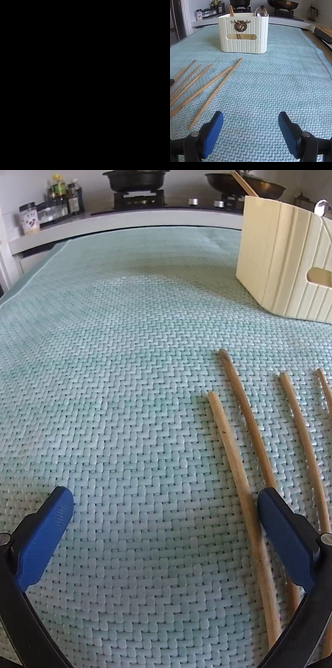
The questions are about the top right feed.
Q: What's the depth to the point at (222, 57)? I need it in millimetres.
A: About 331 mm.
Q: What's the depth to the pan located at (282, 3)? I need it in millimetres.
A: About 746 mm.
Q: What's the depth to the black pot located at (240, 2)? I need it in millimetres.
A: About 838 mm.
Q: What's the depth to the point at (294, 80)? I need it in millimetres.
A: About 248 mm.
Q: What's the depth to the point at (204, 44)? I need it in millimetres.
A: About 438 mm.
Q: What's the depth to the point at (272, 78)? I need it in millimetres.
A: About 254 mm.
